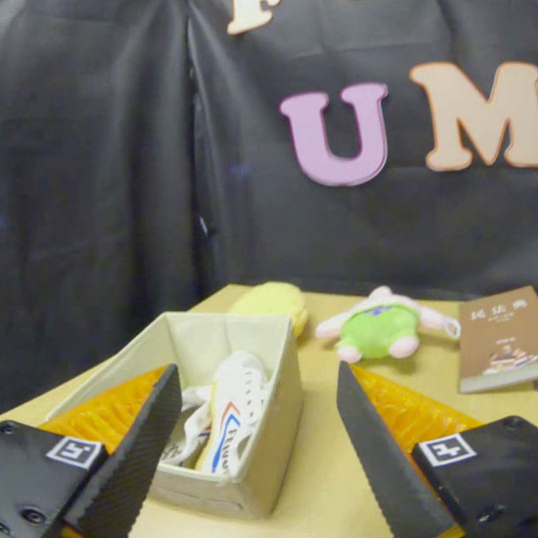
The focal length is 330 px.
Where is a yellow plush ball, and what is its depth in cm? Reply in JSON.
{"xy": [275, 297], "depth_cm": 62.0}
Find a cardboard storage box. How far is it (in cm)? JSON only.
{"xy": [186, 340], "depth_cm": 44.9}
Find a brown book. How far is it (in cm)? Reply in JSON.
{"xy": [510, 345], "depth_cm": 39.0}
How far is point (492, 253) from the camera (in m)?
0.732
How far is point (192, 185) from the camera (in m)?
1.101
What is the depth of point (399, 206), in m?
0.846
